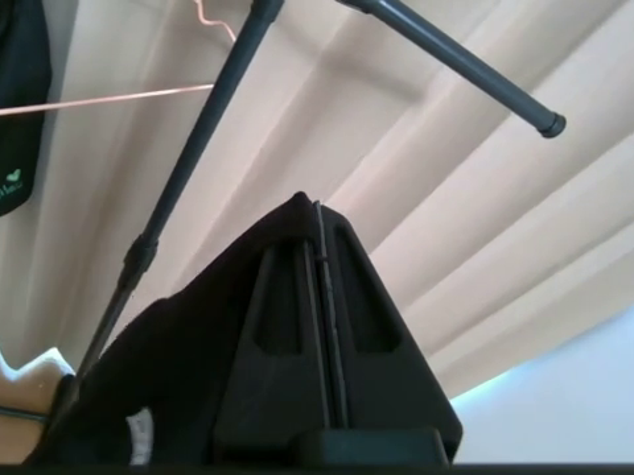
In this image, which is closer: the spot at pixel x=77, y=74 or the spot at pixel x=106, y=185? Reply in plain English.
I'd say the spot at pixel x=77, y=74.
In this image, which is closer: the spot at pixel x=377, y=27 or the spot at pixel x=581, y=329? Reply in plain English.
I'd say the spot at pixel x=377, y=27.
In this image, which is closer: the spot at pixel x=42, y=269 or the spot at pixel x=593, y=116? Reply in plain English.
I'd say the spot at pixel x=593, y=116.
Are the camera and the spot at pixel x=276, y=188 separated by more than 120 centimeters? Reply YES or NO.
NO.
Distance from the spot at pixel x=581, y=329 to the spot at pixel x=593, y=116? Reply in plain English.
They're about 59.7 centimeters apart.
